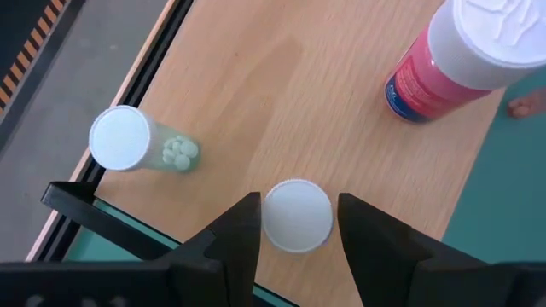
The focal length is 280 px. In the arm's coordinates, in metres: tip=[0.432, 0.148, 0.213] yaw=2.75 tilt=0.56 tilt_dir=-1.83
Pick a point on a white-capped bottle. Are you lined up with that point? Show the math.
White-capped bottle: at (297, 216)
Where the gripper would land: (301, 204)
Error right in the picture ~ -0.001 m
Error up in the picture ~ -0.005 m
Picture right, in the arm's axes = (cos(yaw), sin(yaw)) = (cos(2.75), sin(2.75)) = (-0.924, 0.382)
Picture up, in the arm's axes = (-sin(yaw), cos(yaw)) = (-0.382, -0.924)
Move = error right * picture right + error up * picture up = -0.001 * (-0.924, 0.382) + (-0.005) * (-0.382, -0.924) = (0.003, 0.004) m
New position = tip + move = (0.432, 0.148) + (0.003, 0.004) = (0.435, 0.152) m
Distance to move = sqrt(0.003**2 + 0.004**2) = 0.005 m
Lined up (within 0.02 m)? 0.005 < 0.02, so yes
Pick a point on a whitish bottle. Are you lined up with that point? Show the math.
Whitish bottle: at (136, 146)
Where the gripper would land: (301, 204)
Error right in the picture ~ -0.066 m
Error up in the picture ~ 0.024 m
Picture right, in the arm's axes = (cos(yaw), sin(yaw)) = (cos(2.75), sin(2.75)) = (-0.924, 0.382)
Picture up, in the arm's axes = (-sin(yaw), cos(yaw)) = (-0.382, -0.924)
Move = error right * picture right + error up * picture up = -0.066 * (-0.924, 0.382) + 0.024 * (-0.382, -0.924) = (0.052, -0.047) m
New position = tip + move = (0.432, 0.148) + (0.052, -0.047) = (0.484, 0.101) m
Distance to move = sqrt(0.052**2 + (-0.047)**2) = 0.070 m
Lined up (within 0.02 m)? 0.070 >= 0.02, so no
